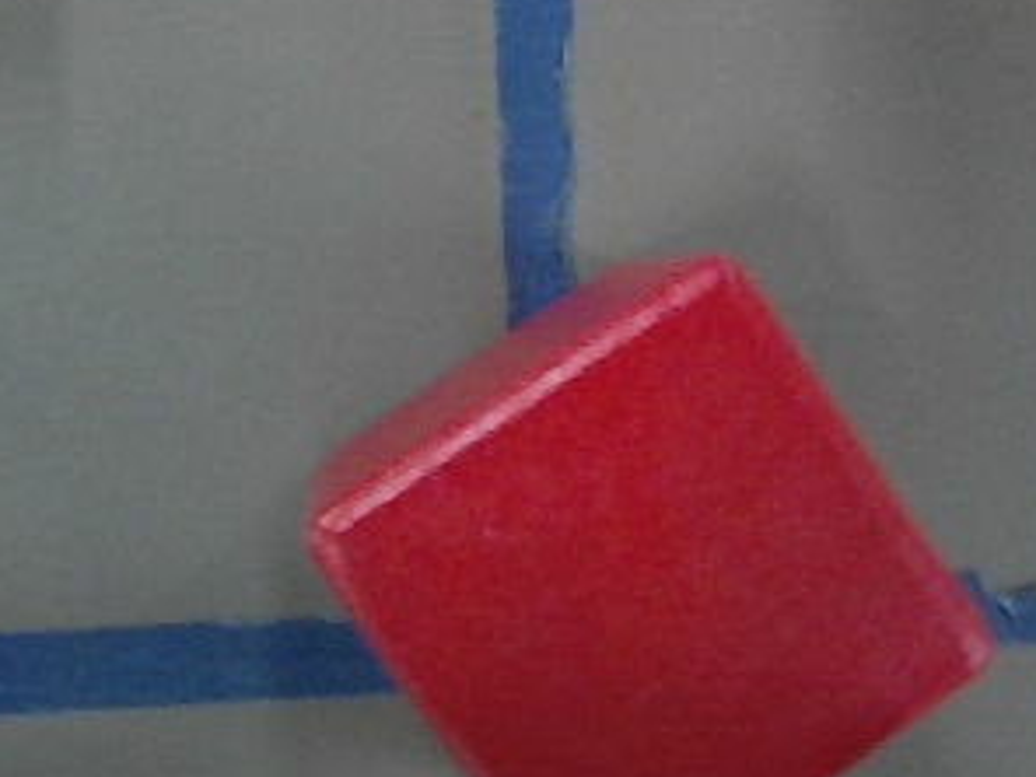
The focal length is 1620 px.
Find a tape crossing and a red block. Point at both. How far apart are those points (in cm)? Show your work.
Tape crossing: at (299, 659), depth ≈ 20.0 cm
Red block: at (649, 586), depth ≈ 15.3 cm
Offset across the image ≈ 4.2 cm
Depth offset = 20.0 - 15.3 = 4.7 cm
Straight-line distance = √(offset across the image² + depth offset²) = √(4.2² + 4.7²) = 6.3 cm
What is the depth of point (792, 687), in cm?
15.5
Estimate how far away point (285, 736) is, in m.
0.200
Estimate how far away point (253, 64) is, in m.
0.198
